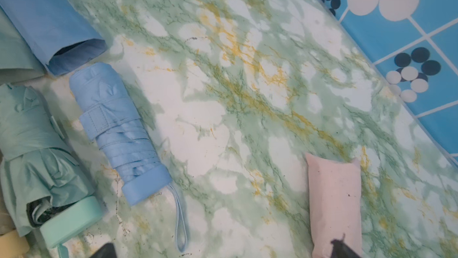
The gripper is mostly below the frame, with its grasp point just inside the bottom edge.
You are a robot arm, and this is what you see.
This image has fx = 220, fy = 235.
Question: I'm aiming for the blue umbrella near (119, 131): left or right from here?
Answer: left

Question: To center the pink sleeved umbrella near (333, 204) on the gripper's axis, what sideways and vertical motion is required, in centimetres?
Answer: right: 14.4 centimetres and down: 11.3 centimetres

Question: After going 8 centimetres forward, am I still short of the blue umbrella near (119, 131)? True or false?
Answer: true

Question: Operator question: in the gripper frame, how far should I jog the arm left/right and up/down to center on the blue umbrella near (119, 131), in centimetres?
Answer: left: 11.4 centimetres and down: 2.4 centimetres

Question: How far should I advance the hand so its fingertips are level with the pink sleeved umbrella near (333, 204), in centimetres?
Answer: about 14.7 centimetres

